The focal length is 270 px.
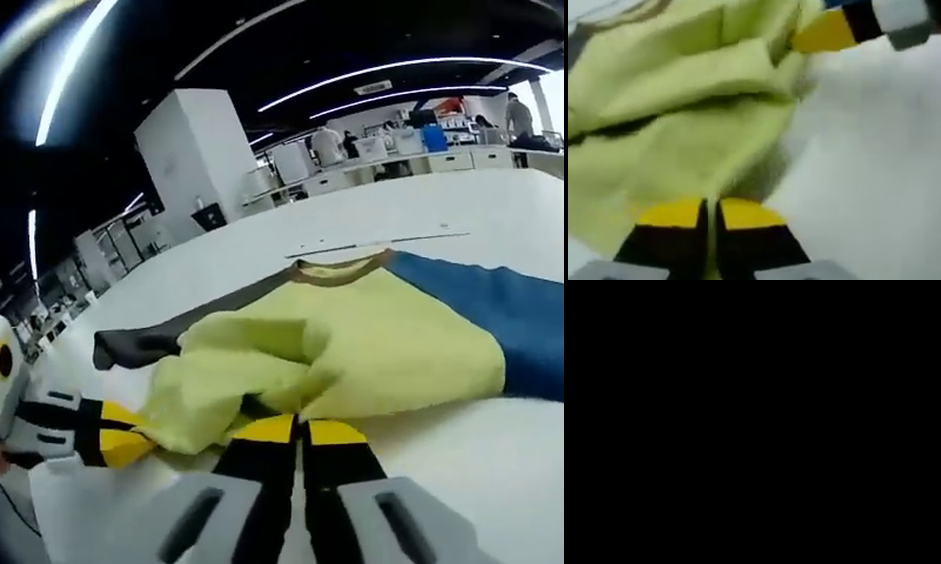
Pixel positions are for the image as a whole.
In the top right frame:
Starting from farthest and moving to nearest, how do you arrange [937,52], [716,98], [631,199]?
1. [937,52]
2. [716,98]
3. [631,199]

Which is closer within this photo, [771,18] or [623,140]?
[623,140]

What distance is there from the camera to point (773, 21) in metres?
0.190

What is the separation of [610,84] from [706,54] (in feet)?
0.231

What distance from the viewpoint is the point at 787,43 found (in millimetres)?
187

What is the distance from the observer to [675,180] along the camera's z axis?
13.4 cm

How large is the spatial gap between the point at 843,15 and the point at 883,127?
0.258 feet

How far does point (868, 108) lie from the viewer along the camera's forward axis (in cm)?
18.3

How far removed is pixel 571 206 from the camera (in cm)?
12.8

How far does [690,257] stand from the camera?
76 mm

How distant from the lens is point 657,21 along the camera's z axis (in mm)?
255

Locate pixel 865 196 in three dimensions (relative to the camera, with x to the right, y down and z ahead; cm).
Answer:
(6.3, 3.4, 14.4)

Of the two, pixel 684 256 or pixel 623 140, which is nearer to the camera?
pixel 684 256

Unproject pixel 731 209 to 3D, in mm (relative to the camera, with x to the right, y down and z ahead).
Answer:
(-8, 28, 106)

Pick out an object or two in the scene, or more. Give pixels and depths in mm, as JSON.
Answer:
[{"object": "white table", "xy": [926, 167], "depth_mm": 153}]

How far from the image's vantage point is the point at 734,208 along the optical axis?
0.106m

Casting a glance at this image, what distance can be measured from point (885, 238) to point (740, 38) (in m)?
0.174

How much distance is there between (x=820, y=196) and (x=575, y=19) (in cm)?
36.6
